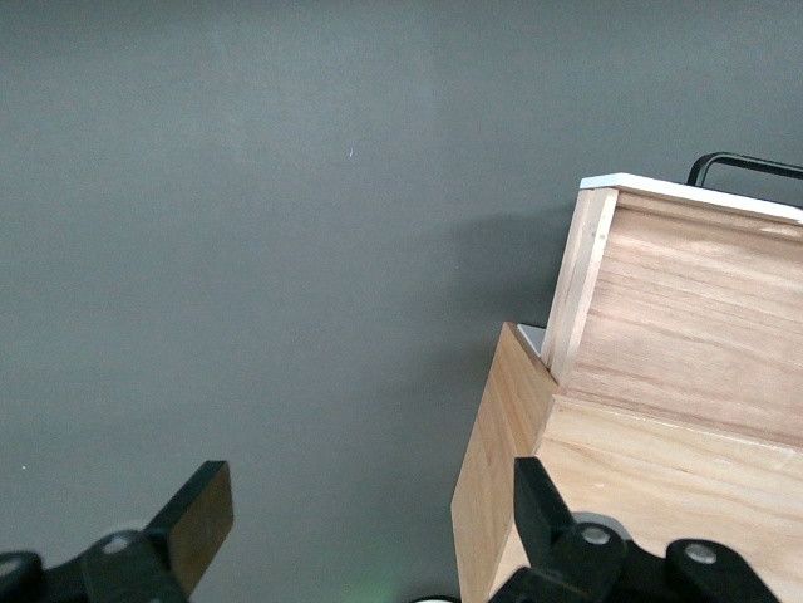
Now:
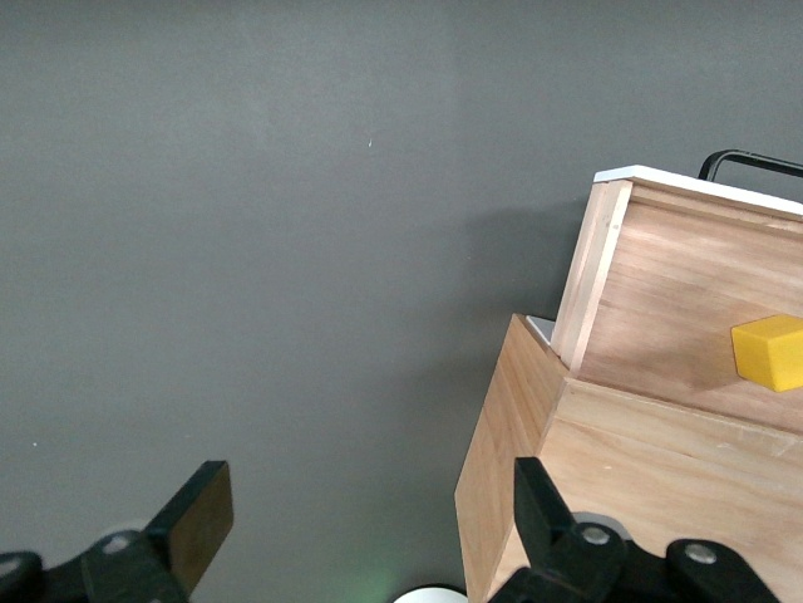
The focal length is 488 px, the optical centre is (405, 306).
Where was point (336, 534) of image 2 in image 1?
[333, 548]
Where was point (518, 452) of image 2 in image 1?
[509, 469]
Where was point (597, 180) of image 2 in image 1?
[583, 186]
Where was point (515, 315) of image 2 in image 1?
[505, 324]
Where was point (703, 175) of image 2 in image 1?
[692, 179]
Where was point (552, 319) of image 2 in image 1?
[543, 328]
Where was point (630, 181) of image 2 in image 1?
[615, 189]
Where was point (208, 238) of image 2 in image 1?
[190, 254]
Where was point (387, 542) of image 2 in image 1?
[384, 554]
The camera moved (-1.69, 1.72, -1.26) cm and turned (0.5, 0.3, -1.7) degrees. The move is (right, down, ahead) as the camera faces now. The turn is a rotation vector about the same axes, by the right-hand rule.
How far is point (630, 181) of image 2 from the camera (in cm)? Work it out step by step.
Match in image 1: (615, 189)
Lens distortion: small
With the camera's turn undone = (615, 189) rotated by (-0.5, -0.3, 1.7) degrees = (615, 200)
Shift in y = 200 - 181 = 19 px
Pixels from centre = 200 - 306 = -106 px
Depth = (focal length * move down - pixels from centre * move ahead) / shift = (488 * 1.72 - (-106) * (-1.26)) / 19 = (839.36 - 133.56) / 19 = 705.8 / 19 = 37.1 cm
